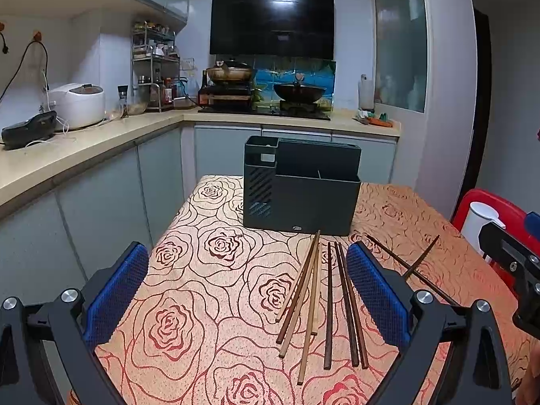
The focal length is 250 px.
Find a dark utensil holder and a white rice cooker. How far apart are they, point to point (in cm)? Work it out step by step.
Dark utensil holder: pixel (300, 186), depth: about 41.8 cm
White rice cooker: pixel (80, 105), depth: about 87.4 cm
Difference across the image: about 88.1 cm
Depth difference = 87.4 - 41.8 = 45.6 cm
Straight-line distance = sqrt(difference across the image^2 + depth difference^2) = sqrt(88.1^2 + 45.6^2) = 99.2 cm
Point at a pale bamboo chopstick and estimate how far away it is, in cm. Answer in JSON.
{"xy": [295, 309], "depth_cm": 27.9}
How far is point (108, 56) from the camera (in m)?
1.08
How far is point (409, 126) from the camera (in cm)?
100.9
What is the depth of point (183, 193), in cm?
143.7
